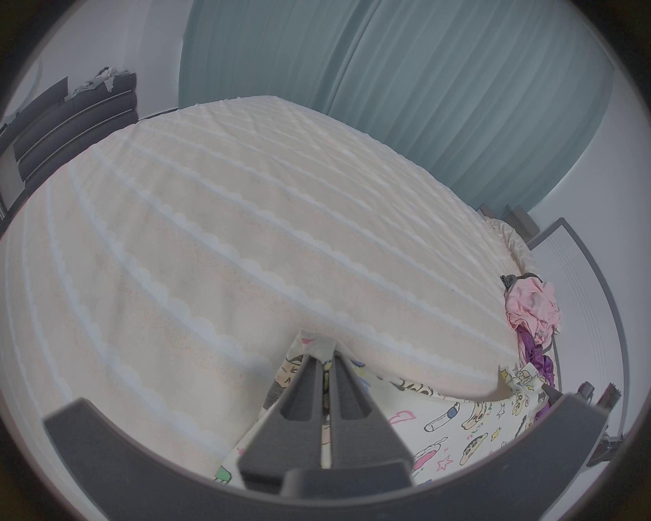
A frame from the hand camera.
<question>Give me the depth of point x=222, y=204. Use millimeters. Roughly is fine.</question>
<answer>213 mm</answer>
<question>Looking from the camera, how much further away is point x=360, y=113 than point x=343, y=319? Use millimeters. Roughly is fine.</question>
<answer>728 mm</answer>
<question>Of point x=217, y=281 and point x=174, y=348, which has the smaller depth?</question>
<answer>point x=174, y=348</answer>
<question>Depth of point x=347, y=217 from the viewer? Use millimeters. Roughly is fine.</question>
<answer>288 mm</answer>
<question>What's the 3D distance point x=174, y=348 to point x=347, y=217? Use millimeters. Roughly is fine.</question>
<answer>283 mm</answer>
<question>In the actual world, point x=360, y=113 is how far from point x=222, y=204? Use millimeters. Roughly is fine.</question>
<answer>1176 mm</answer>
